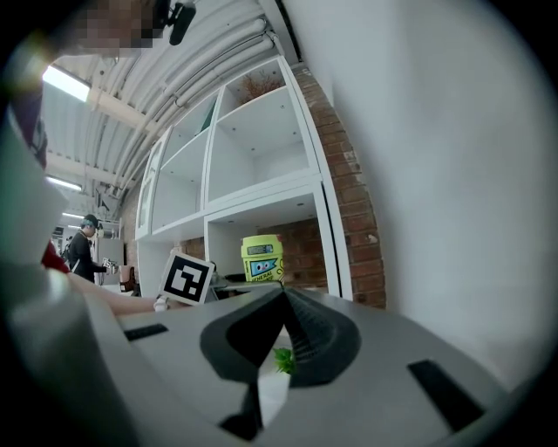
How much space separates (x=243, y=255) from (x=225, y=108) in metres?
0.562

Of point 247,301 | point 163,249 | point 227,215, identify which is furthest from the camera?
point 163,249

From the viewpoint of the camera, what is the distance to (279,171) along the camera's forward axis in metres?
0.521

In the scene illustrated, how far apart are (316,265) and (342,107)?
0.717m

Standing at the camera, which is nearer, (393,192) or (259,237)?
(259,237)

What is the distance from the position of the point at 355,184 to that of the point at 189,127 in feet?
3.172

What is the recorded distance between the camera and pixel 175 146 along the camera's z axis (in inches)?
23.04

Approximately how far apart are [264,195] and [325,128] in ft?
1.938

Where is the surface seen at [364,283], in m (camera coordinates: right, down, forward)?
(0.315, 0.234, 0.432)

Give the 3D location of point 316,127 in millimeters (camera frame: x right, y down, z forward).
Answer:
(182, -490, 585)

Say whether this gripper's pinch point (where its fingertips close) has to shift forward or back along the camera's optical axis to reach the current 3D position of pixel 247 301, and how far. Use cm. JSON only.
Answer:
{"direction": "back", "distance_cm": 2.9}

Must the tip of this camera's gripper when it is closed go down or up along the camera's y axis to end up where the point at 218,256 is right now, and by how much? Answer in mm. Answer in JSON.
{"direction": "down", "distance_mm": 33}

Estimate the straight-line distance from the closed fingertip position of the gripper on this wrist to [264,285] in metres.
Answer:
0.105

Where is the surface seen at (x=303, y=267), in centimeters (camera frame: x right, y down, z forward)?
(9.0, 18.6, 52.1)

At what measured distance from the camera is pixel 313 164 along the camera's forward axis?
22.1 centimetres

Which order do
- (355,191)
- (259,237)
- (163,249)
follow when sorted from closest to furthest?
1. (259,237)
2. (355,191)
3. (163,249)

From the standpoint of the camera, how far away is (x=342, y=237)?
0.623ft

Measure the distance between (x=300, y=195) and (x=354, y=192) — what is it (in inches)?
15.18

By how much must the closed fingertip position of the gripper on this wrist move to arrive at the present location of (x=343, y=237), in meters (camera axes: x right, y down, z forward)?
(0.102, -0.029, 0.083)

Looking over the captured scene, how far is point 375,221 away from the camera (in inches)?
17.69

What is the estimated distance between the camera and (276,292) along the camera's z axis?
0.102m

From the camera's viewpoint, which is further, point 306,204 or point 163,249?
point 163,249

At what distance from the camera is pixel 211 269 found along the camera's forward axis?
16.9 cm

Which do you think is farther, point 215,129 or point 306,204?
point 215,129

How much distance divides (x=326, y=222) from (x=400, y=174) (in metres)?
0.256

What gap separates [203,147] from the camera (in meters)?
0.446

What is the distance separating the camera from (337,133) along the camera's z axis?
21.41 inches
